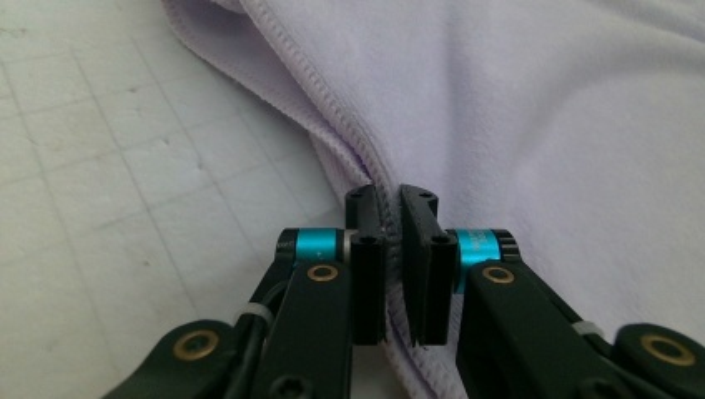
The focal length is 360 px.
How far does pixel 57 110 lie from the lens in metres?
0.11

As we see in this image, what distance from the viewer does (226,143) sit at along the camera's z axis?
0.12 m

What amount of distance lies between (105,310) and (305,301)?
0.195ft

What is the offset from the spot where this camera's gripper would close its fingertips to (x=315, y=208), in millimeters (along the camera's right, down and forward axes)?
(-22, -4, 4)

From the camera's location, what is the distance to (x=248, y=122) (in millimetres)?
129

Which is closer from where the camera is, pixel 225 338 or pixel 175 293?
pixel 225 338

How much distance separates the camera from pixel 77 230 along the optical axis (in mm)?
96

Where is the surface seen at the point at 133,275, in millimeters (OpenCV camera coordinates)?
(-57, 20, 94)

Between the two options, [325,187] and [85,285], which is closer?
[85,285]

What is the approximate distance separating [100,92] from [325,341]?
4.71 inches

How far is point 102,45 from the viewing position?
0.13 meters

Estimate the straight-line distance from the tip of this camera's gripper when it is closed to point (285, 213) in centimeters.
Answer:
3.1

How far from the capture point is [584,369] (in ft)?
0.17

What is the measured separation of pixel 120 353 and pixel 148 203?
0.04m

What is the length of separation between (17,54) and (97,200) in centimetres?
6.6

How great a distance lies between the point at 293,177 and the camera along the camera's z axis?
0.400ft

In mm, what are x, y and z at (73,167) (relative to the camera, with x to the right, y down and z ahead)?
(-82, -9, 105)

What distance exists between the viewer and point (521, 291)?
0.07 metres

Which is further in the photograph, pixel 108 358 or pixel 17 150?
pixel 17 150

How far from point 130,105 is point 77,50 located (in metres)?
0.03

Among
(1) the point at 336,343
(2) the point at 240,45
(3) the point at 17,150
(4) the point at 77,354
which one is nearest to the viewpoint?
(1) the point at 336,343

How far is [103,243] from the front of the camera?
0.315 ft

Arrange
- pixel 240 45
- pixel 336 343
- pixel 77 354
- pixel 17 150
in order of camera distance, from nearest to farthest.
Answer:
pixel 336 343 < pixel 77 354 < pixel 17 150 < pixel 240 45

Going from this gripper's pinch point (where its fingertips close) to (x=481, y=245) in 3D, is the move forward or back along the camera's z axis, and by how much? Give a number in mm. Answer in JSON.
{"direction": "back", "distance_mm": 30}

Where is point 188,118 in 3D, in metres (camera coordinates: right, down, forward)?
(-0.056, -0.028, 0.124)

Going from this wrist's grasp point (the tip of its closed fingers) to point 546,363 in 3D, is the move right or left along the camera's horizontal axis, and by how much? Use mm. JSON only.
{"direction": "right", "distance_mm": 18}

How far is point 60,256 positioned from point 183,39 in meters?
0.09
